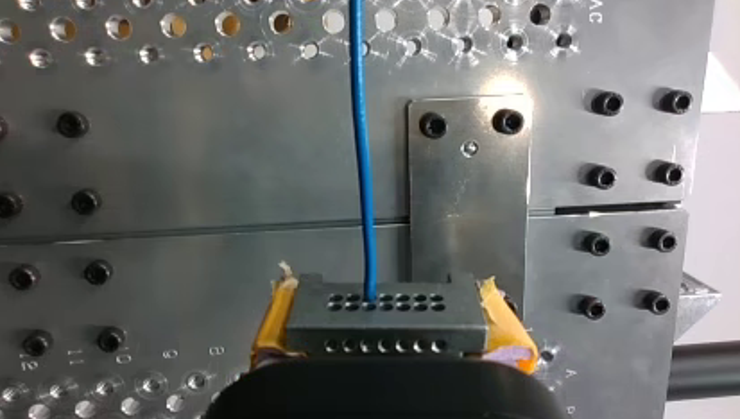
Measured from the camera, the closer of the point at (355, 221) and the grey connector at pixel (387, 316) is the grey connector at pixel (387, 316).
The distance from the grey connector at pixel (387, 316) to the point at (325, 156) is 4.7 inches.
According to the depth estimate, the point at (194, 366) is 9.4 inches from the camera.
